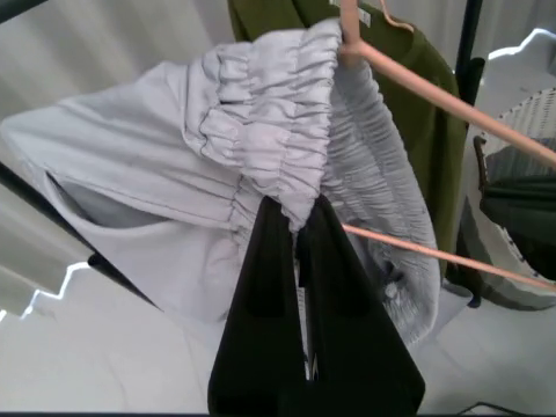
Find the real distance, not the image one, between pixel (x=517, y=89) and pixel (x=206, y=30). 1.301 metres
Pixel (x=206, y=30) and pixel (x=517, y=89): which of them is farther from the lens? pixel (x=517, y=89)
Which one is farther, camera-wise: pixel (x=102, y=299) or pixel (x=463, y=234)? pixel (x=102, y=299)
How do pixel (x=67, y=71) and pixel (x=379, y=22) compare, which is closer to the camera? pixel (x=379, y=22)
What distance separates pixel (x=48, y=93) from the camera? 0.992 metres
